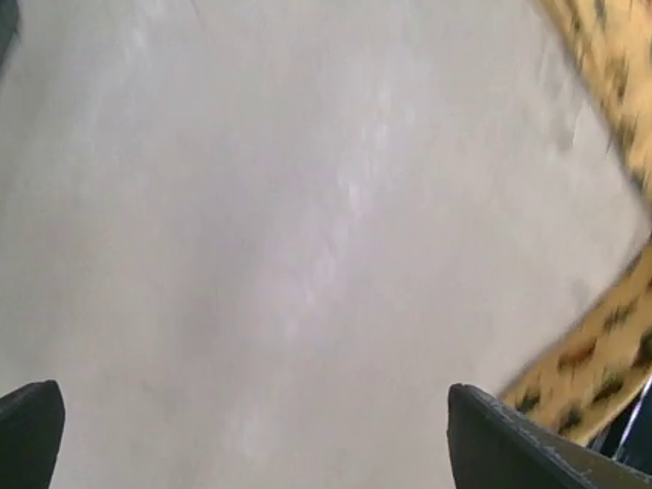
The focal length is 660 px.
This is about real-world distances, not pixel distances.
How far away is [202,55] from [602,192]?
9.44 inches

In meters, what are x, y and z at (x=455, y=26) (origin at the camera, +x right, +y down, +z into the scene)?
(0.065, -0.111, 0.347)

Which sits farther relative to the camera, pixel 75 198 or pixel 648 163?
pixel 648 163

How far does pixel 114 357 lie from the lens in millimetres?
286

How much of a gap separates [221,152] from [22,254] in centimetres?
9.8

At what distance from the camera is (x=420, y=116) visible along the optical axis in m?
0.341

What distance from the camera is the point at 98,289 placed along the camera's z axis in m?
0.282

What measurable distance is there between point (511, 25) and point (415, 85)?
0.067m

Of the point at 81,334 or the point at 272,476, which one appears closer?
the point at 81,334

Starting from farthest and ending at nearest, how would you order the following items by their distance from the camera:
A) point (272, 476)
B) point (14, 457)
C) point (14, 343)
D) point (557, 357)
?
point (557, 357) → point (272, 476) → point (14, 343) → point (14, 457)

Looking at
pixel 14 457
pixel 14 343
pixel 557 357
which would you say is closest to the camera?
pixel 14 457

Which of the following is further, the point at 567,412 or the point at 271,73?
the point at 567,412

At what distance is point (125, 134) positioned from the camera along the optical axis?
0.933 feet

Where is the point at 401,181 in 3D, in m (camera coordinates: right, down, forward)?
(0.038, -0.031, 0.339)

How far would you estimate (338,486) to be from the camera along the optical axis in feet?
1.087

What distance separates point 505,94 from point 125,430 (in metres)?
0.258

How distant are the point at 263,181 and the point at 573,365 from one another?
0.666 feet

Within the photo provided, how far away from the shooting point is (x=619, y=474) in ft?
0.305

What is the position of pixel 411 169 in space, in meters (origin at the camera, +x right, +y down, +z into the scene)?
(0.043, -0.038, 0.341)

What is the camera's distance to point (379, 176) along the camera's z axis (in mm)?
333

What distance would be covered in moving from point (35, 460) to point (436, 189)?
26.0 cm

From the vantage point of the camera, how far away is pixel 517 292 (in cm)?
37.0

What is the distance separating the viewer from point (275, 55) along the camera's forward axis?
0.310m
